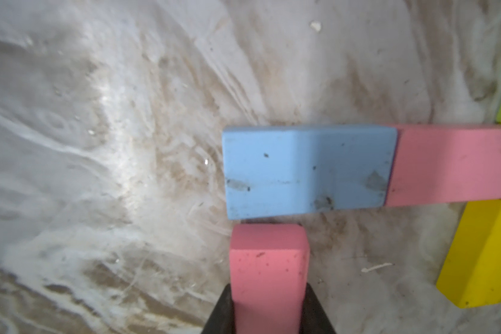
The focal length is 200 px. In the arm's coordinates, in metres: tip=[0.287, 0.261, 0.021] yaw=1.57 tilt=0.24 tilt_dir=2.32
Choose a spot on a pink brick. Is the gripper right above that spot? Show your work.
Pink brick: at (269, 249)
Where the gripper would land: (269, 294)
Offset right in the picture ≈ -0.002 m
Offset up in the picture ≈ 0.032 m
Picture right, in the arm's axes = (cos(yaw), sin(yaw)) = (cos(1.57), sin(1.57)) = (0.001, 1.000)
Picture up, in the arm's axes = (-sin(yaw), cos(yaw)) = (-1.000, 0.001)
Move = offset right × picture right + offset up × picture up = -0.002 × (0.001, 1.000) + 0.032 × (-1.000, 0.001) = (-0.032, -0.002) m
New position = tip + move = (0.287, 0.261) + (-0.032, -0.002) = (0.255, 0.259) m
Distance to move = √((-0.032)² + (-0.002)²) = 0.032 m
Lined up (within 0.02 m)? 0.032 ≥ 0.02, so no
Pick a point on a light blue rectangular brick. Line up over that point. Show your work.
Light blue rectangular brick: at (295, 170)
Where the gripper would land: (269, 294)
Offset right in the picture ≈ 0.007 m
Offset up in the picture ≈ 0.059 m
Picture right, in the arm's axes = (cos(yaw), sin(yaw)) = (cos(1.57), sin(1.57)) = (0.001, 1.000)
Picture up, in the arm's axes = (-sin(yaw), cos(yaw)) = (-1.000, 0.001)
Move = offset right × picture right + offset up × picture up = 0.007 × (0.001, 1.000) + 0.059 × (-1.000, 0.001) = (-0.059, 0.007) m
New position = tip + move = (0.287, 0.261) + (-0.059, 0.007) = (0.228, 0.268) m
Distance to move = √((-0.059)² + 0.007²) = 0.059 m
Already lined up (within 0.02 m)? 0.059 ≥ 0.02, so no
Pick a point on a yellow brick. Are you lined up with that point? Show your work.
Yellow brick: at (500, 225)
Where the gripper would land: (269, 294)
Offset right in the picture ≈ 0.108 m
Offset up in the picture ≈ 0.030 m
Picture right, in the arm's axes = (cos(yaw), sin(yaw)) = (cos(1.57), sin(1.57)) = (0.001, 1.000)
Picture up, in the arm's axes = (-sin(yaw), cos(yaw)) = (-1.000, 0.001)
Move = offset right × picture right + offset up × picture up = 0.108 × (0.001, 1.000) + 0.030 × (-1.000, 0.001) = (-0.030, 0.108) m
New position = tip + move = (0.287, 0.261) + (-0.030, 0.108) = (0.257, 0.369) m
Distance to move = √((-0.030)² + 0.108²) = 0.112 m
Lined up (within 0.02 m)? 0.112 ≥ 0.02, so no
